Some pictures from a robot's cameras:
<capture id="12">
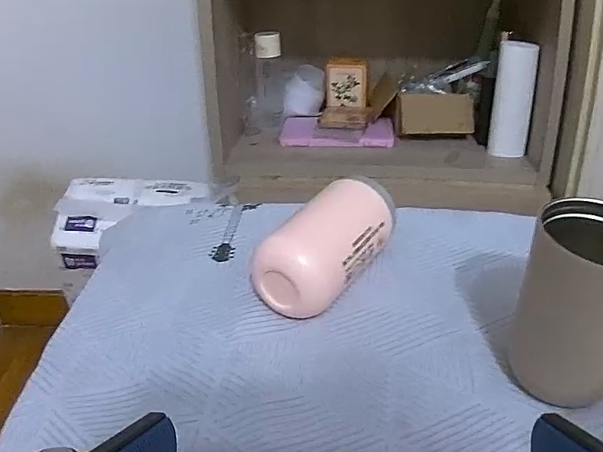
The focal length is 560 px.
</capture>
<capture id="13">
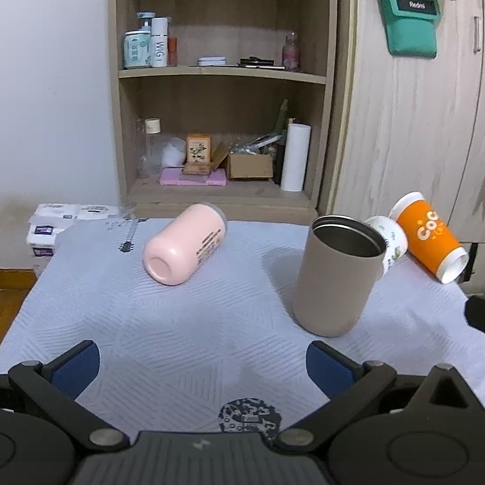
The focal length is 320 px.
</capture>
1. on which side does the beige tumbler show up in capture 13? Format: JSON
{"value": "right"}
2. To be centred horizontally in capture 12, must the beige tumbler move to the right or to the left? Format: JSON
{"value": "left"}
